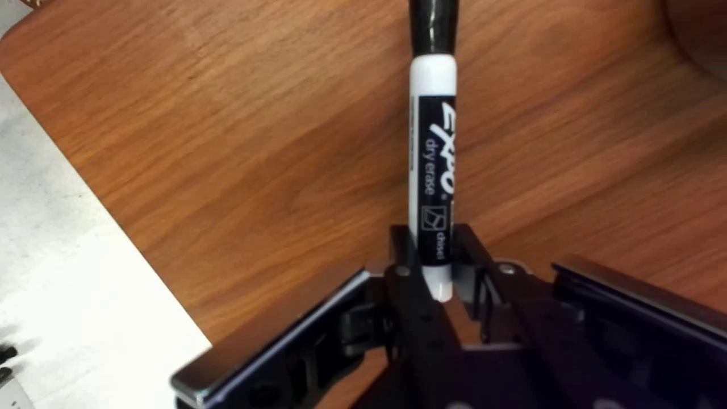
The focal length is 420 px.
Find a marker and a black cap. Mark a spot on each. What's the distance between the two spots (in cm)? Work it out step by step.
Marker: at (433, 151), depth ≈ 14.6 cm
Black cap: at (434, 25), depth ≈ 13.8 cm
Offset in the image plane ≈ 4.0 cm
Depth offset = 14.6 - 13.8 = 0.8 cm
Distance = sqrt(offset in the image plane^2 + depth offset^2) = sqrt(4.0^2 + 0.8^2) = 4.1 cm
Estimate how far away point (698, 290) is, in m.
0.215
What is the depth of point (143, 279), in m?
1.068
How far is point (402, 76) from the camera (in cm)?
18.7
